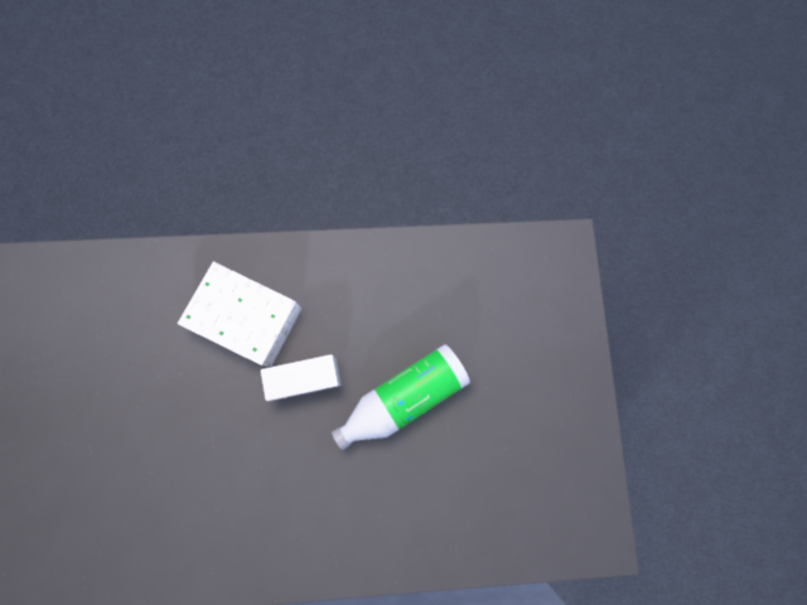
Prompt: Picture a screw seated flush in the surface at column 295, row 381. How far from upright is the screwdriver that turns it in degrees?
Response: 0

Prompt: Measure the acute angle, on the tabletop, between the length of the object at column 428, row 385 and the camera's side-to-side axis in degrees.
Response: 32

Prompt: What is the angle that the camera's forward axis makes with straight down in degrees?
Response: 10

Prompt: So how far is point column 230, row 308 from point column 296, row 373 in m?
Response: 0.14

